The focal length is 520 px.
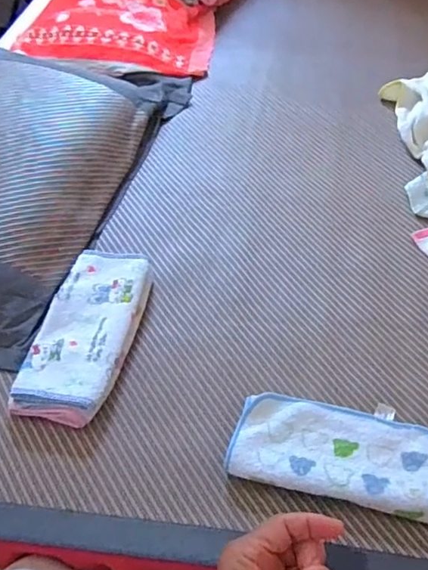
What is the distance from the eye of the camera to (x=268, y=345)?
2.434 feet

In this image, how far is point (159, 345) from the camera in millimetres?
751

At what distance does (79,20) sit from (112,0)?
0.112 meters

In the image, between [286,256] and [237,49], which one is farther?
[237,49]

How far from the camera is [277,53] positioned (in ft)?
4.177

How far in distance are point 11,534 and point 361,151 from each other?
0.845 metres

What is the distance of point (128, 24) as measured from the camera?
1.234m

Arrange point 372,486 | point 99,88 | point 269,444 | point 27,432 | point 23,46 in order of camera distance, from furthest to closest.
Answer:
point 23,46 > point 99,88 > point 27,432 > point 269,444 > point 372,486

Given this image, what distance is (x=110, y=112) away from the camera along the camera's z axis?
3.289 feet

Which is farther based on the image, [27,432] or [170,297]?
[170,297]

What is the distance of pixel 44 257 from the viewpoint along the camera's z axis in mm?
801

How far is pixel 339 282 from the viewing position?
2.666ft

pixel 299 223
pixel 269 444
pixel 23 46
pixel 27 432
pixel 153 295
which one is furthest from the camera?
pixel 23 46

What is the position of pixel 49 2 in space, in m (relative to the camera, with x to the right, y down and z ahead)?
(-0.389, -0.675, 1.341)

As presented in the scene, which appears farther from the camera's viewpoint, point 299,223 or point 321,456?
point 299,223

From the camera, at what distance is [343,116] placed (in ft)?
3.538

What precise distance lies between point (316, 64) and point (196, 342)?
808mm

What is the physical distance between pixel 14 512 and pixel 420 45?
126.9 cm

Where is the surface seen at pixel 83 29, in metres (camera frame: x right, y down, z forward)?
(-0.281, -0.557, 1.214)

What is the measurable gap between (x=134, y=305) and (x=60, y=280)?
0.407 feet

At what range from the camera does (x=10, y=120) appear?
2.995 feet

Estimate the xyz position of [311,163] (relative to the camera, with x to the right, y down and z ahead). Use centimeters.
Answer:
(19.1, -23.2, 100.7)

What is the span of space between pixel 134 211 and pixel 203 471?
483 millimetres
